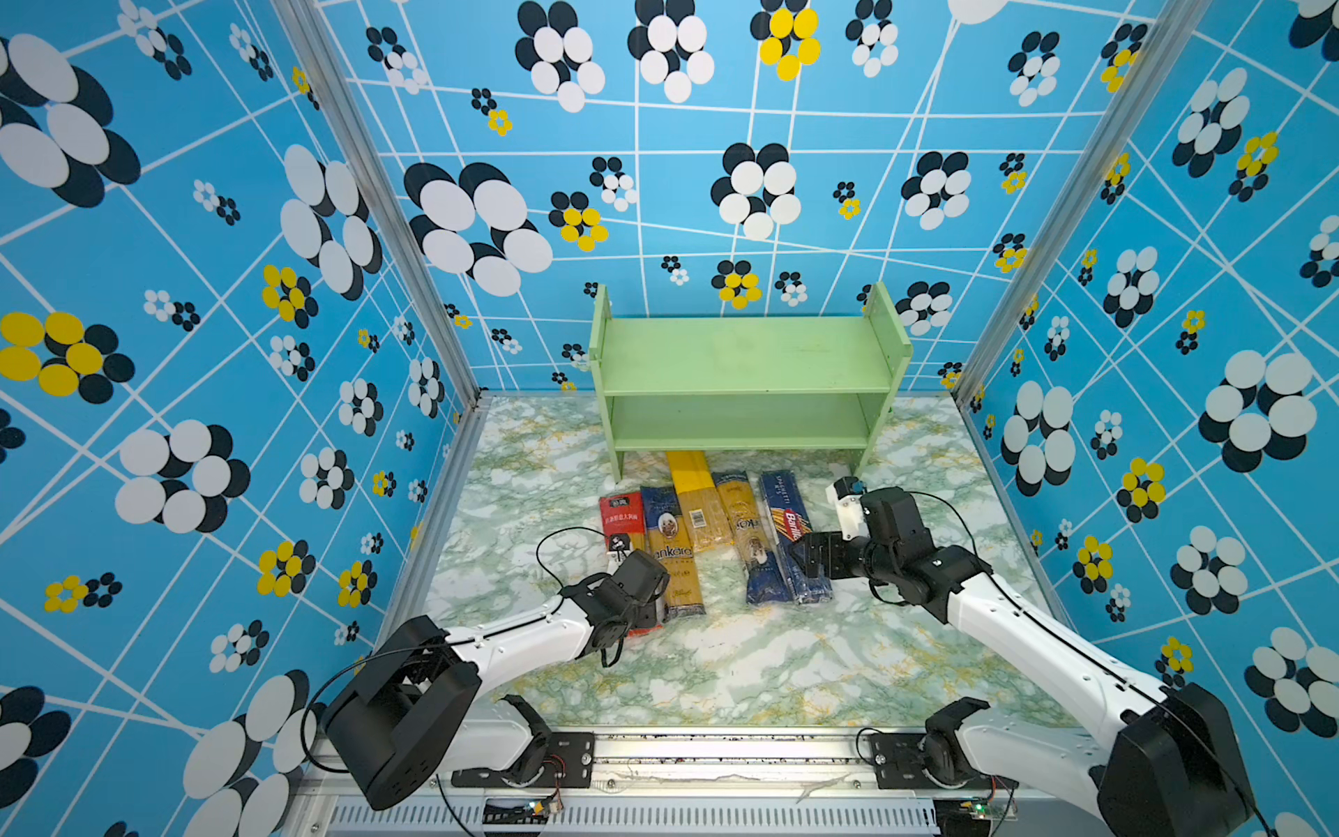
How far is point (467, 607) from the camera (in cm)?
90.6
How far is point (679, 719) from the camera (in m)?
0.791
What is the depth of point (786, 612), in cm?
89.4
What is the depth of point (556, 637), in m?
0.563
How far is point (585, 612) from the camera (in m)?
0.619
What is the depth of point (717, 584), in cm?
92.8
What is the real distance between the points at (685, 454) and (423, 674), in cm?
68.3
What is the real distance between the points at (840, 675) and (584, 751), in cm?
41.3
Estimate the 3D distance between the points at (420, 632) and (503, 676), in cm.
9.5
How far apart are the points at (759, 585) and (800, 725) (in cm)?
21.7
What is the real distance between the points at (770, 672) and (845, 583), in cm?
21.2
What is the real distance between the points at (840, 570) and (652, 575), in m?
0.272
